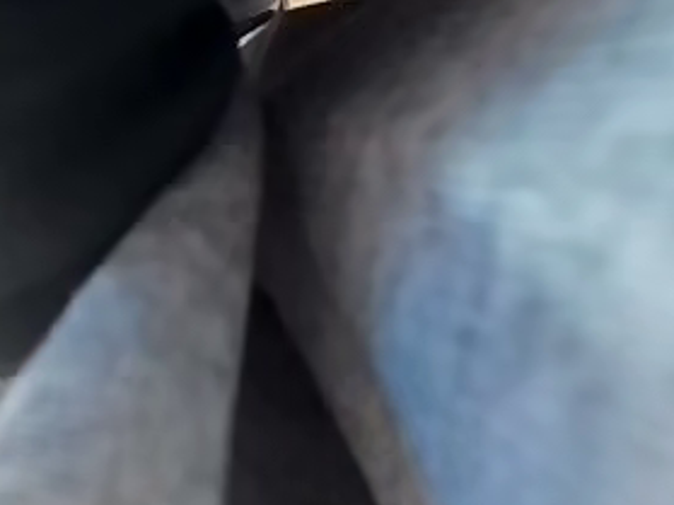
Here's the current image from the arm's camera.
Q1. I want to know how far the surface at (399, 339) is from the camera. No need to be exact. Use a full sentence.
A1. Looking through the camera, the surface at (399, 339) is about 8 cm away.

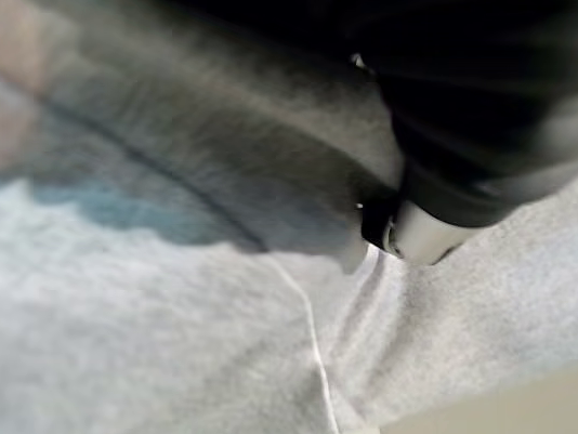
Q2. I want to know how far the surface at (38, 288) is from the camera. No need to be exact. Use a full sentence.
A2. Looking through the camera, the surface at (38, 288) is about 10 cm away.

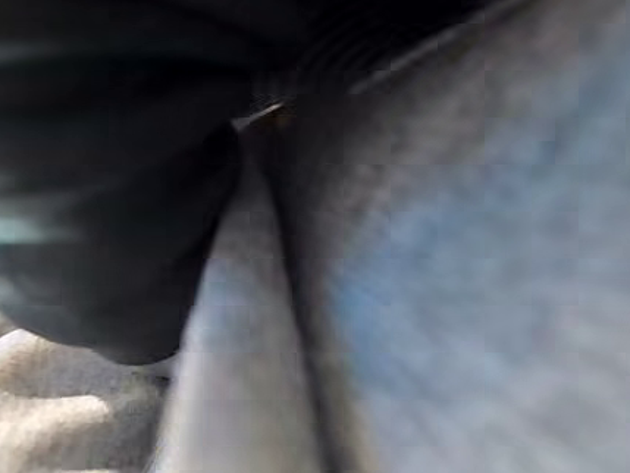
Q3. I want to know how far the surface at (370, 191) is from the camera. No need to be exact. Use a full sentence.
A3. Looking through the camera, the surface at (370, 191) is about 7 cm away.

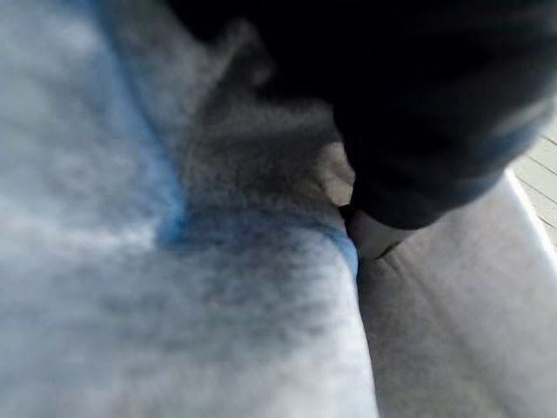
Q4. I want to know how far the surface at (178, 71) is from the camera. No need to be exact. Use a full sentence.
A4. Looking through the camera, the surface at (178, 71) is about 9 cm away.

